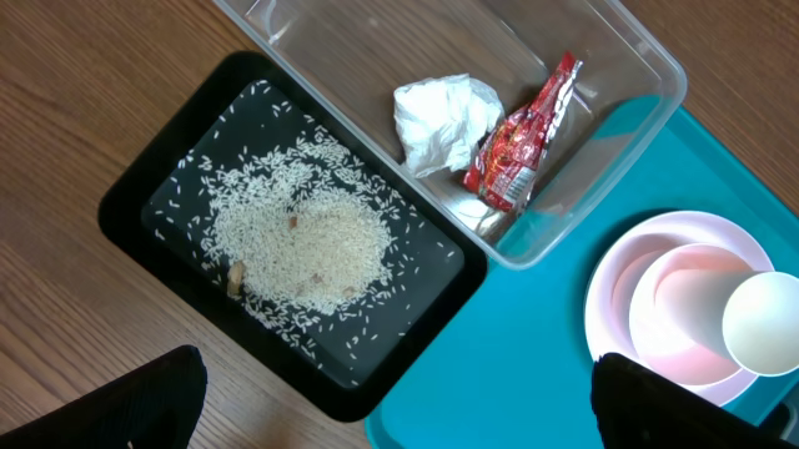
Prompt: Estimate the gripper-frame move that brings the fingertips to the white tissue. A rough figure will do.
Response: 35 mm to the right / 17 mm up / 247 mm forward.

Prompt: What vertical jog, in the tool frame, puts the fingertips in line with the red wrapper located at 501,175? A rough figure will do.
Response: 36 mm down.

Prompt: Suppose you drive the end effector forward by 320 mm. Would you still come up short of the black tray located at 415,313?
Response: No.

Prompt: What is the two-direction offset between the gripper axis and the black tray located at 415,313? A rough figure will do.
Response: 12 mm to the right / 161 mm down.

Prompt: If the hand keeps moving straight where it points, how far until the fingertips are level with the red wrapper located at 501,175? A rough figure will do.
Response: Around 242 mm.

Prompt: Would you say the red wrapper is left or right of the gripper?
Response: Right.

